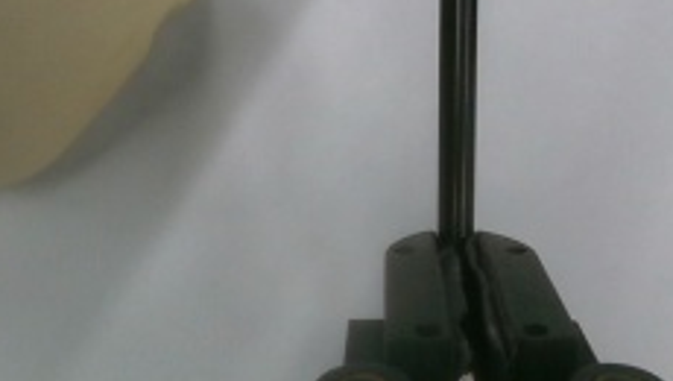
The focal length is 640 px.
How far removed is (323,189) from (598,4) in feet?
0.311

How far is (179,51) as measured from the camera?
0.153m

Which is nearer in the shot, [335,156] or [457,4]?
[457,4]

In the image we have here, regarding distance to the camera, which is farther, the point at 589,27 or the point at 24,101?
the point at 589,27

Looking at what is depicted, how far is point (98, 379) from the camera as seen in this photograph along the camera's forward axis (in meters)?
0.130

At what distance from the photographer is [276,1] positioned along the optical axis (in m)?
0.160

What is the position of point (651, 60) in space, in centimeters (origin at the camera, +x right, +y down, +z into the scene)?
(8.7, -3.6, 17.2)

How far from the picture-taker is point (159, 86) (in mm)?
150

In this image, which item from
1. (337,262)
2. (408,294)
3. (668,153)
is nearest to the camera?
(408,294)

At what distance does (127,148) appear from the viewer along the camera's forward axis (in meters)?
0.145

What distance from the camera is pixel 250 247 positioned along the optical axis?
14.2 centimetres

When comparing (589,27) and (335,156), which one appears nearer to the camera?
(335,156)

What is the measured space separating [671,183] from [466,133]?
0.087m

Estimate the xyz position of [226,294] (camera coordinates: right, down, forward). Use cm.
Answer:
(-2.3, 2.3, 13.9)

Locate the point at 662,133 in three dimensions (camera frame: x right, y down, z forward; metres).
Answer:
(0.088, -0.016, 0.166)

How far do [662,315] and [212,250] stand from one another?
0.111 meters

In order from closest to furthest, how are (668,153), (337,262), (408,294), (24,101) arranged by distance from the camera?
1. (408,294)
2. (24,101)
3. (337,262)
4. (668,153)

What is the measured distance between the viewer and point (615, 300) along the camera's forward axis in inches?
5.91

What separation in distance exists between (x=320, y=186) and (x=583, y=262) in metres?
0.068

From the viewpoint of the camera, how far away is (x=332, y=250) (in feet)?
0.474

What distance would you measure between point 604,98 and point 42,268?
0.141m

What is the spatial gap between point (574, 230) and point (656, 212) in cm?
2.5

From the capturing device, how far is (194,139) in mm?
147
